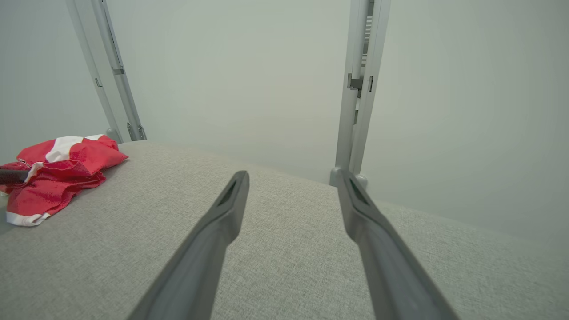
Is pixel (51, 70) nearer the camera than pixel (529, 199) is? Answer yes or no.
No

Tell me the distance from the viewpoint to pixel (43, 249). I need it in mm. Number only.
232

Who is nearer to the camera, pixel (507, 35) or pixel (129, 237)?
pixel (129, 237)

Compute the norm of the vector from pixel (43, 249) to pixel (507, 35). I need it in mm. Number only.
766

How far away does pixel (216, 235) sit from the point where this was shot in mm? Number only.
75

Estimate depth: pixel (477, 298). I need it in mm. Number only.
186

